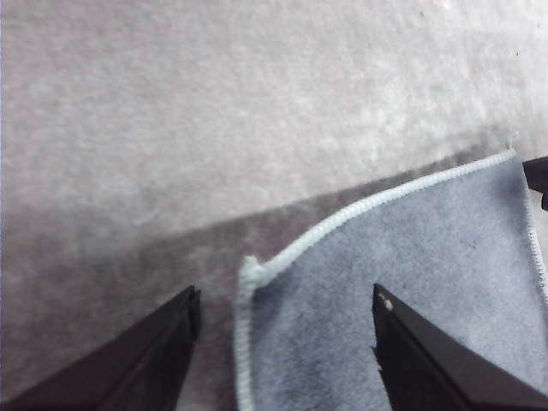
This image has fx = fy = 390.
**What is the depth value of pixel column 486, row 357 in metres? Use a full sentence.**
The distance from the camera to pixel column 486, row 357 is 0.222 m.

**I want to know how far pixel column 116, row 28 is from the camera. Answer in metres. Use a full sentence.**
In camera coordinates, pixel column 116, row 28 has a depth of 0.133 m.

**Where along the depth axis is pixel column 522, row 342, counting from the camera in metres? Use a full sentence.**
The camera's distance to pixel column 522, row 342 comes out to 0.250 m.

